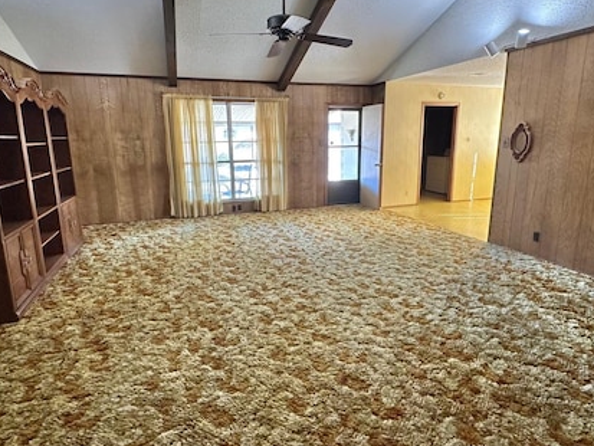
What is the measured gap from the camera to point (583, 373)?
2.15 meters

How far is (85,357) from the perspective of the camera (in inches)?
93.4

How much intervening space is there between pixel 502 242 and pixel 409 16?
3.14 metres

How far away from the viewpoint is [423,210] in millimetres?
6586

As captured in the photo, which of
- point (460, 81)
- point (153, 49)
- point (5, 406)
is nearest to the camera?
point (5, 406)

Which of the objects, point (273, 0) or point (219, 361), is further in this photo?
point (273, 0)

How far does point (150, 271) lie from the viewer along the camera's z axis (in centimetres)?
380

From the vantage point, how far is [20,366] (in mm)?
2294

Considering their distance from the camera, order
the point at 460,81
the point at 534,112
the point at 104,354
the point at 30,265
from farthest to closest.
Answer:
the point at 460,81 → the point at 534,112 → the point at 30,265 → the point at 104,354

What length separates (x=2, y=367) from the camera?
228 centimetres

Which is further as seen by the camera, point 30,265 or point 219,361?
point 30,265

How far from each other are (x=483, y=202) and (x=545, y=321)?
4.85 meters

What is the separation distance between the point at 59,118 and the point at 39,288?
2428 mm

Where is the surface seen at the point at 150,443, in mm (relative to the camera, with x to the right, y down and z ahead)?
(-644, 970, 1716)

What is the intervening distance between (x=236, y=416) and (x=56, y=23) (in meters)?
4.79

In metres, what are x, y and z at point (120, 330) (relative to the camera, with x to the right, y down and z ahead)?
(-1.22, 0.74, 2.68)

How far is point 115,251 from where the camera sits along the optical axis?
4506mm

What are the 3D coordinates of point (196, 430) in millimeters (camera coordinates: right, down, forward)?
(-461, 953, 1787)

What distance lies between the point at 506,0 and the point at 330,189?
13.3 feet

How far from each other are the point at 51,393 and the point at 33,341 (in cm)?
67

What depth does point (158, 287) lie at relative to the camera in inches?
135

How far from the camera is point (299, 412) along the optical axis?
74.3 inches

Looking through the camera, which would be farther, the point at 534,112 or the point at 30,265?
the point at 534,112
